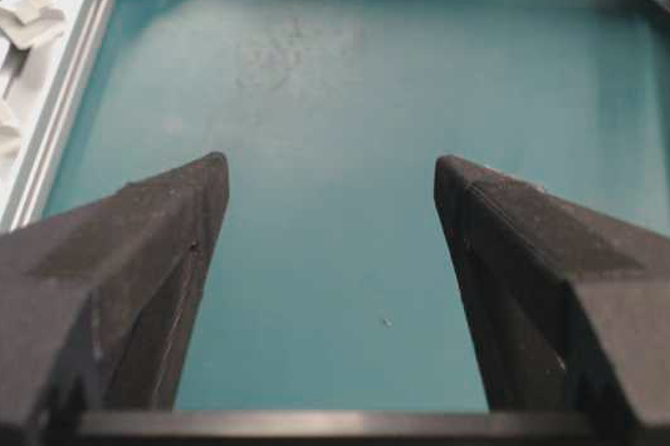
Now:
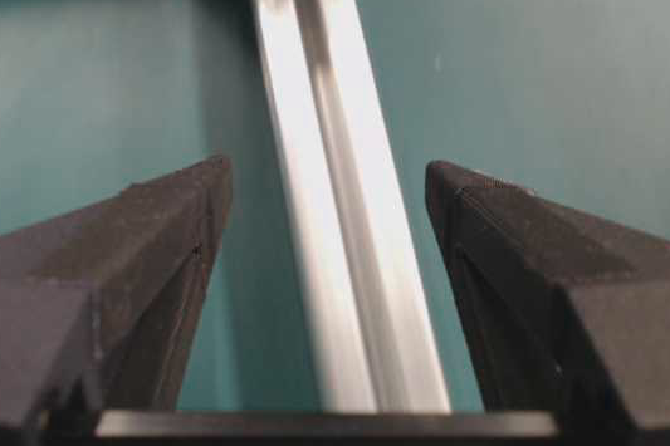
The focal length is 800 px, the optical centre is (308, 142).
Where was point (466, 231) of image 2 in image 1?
on the gripper
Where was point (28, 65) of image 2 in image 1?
[515, 60]
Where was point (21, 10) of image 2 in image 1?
[510, 18]
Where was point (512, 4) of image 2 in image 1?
out of view
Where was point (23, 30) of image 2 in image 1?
[511, 33]
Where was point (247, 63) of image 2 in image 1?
out of view
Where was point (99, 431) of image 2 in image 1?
on the gripper
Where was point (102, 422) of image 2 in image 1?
on the gripper
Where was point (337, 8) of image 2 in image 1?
out of view
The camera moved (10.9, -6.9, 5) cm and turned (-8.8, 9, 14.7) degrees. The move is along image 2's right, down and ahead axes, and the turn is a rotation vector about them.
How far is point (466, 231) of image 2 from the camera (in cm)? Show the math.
Same point in image 1: it moves with the camera, so can't triangulate
Estimated depth ≈ 13.6 cm
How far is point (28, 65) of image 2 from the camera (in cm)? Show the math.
Same point in image 1: (515, 60)
Lens distortion: small
Without the rotation = (515, 60) rotated by (8.8, -9, -14.7) degrees = (347, -97)
Disparity in x = 347 - 28 = 319 px
Pixels from centre = 347 - 308 = 39 px
Depth = (focal length × move right - pixels from centre × move ahead) / disparity = (800 × 10.9 - 39 × 5) / 319 = (8720 - 195) / 319 = 8525 / 319 = 26.7 cm
